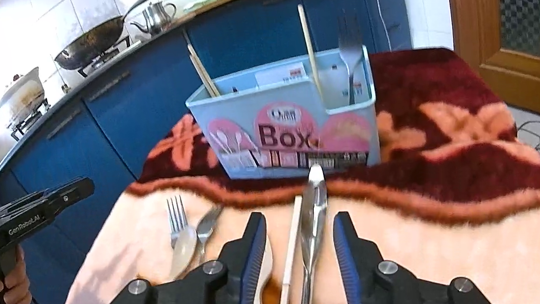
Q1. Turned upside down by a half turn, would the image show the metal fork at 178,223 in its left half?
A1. no

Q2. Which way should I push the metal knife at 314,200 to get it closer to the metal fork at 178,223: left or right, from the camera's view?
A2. left

